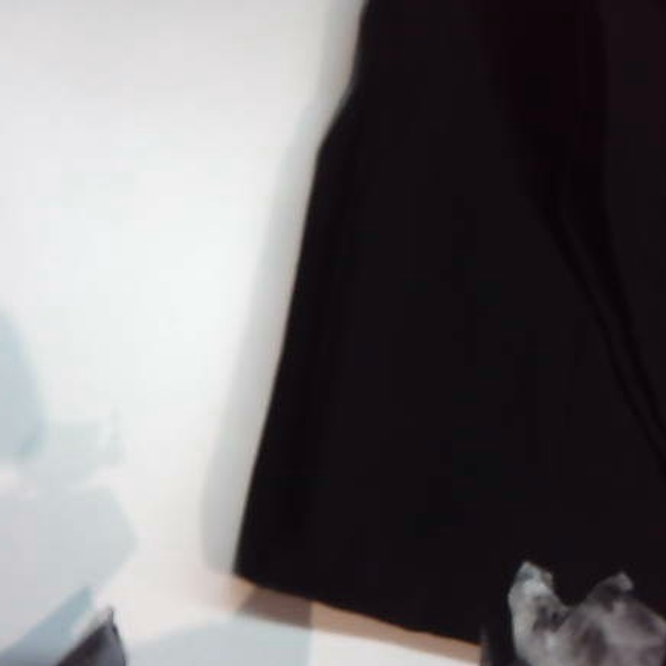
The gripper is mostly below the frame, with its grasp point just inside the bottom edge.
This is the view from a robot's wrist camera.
Question: Is 4 inches more than the distance from the fingertips to the dark fabric at x=529, y=370? Reply YES or NO.
Answer: NO.

